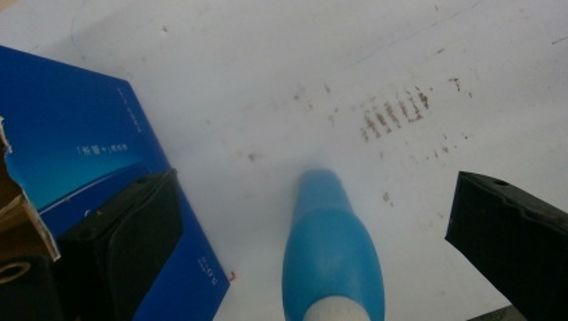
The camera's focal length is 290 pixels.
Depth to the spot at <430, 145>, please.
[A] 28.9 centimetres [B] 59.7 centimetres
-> A
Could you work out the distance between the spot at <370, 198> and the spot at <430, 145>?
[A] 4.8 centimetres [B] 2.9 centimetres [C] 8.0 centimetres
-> C
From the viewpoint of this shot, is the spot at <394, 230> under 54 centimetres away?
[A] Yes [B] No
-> A
